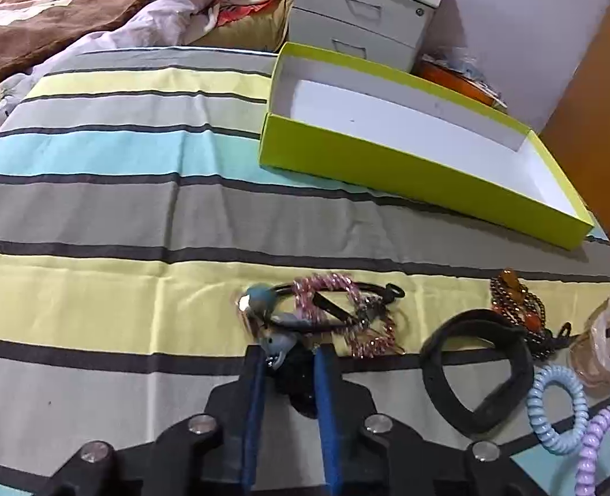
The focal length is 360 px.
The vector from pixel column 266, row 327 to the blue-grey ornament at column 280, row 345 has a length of 1.0 cm.
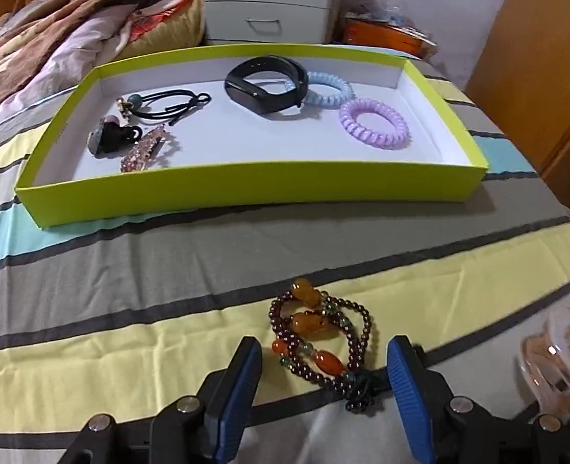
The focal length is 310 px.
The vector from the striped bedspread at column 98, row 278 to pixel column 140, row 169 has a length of 7.0 cm.
